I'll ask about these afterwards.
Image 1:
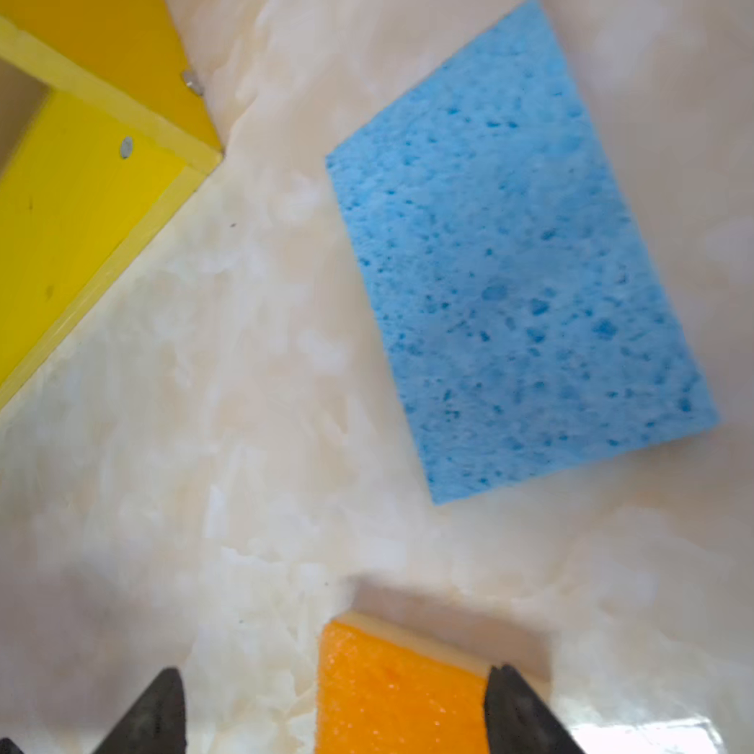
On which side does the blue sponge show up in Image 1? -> right
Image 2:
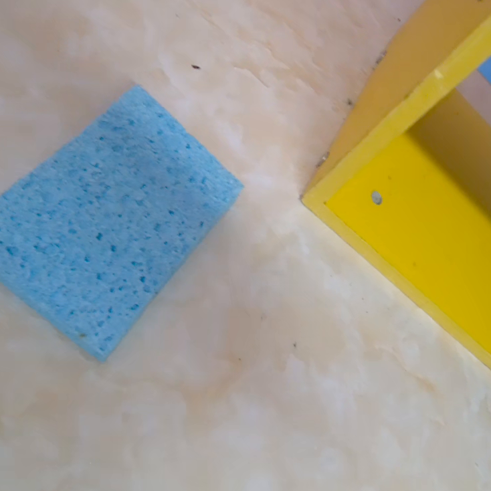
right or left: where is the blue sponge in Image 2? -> left
